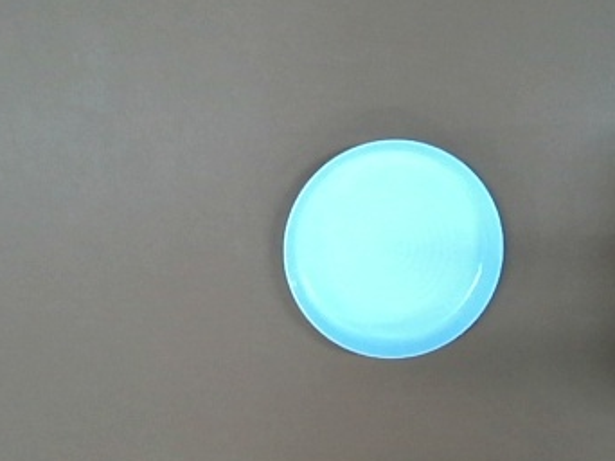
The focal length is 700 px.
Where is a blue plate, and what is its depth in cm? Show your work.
Pixel: (392, 244)
Endpoints: (285, 248), (502, 248)
Size in the image = 502 − 285 = 217 px
Physical size ≈ 18.5 cm
Depth = focal length × physical size ÷ size in the image = 700 × 18.5 ÷ 217 = 59.7 cm
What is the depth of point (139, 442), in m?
0.641
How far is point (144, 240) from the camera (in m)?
0.612
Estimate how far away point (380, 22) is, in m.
0.581
